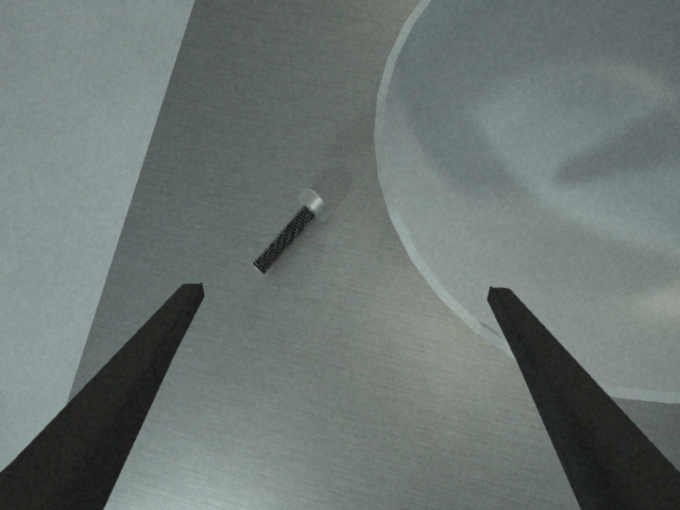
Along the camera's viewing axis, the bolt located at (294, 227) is 172mm out.
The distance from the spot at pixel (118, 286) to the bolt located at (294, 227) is 84mm.
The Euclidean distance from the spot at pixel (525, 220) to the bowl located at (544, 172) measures 22mm.
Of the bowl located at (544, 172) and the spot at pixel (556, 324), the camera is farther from the bowl located at (544, 172).
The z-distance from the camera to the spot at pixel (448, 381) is 166mm.
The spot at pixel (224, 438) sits 170mm from the camera.
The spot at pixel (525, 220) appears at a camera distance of 170mm.
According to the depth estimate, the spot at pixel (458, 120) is 174mm from the camera.
